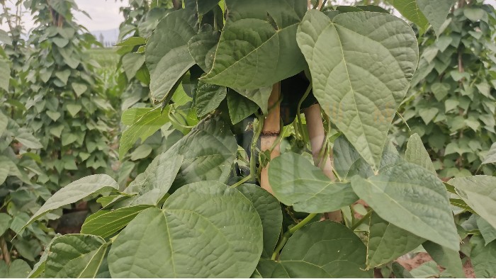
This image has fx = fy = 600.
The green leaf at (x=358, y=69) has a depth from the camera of 548 millimeters.
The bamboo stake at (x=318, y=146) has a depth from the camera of 652 millimeters.
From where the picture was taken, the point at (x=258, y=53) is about 573 millimeters away.
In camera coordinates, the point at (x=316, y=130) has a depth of 659 millimeters.
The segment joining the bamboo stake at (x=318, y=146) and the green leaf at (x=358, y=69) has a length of 128 millimeters.
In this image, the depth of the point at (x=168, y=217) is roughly 577 millimeters.
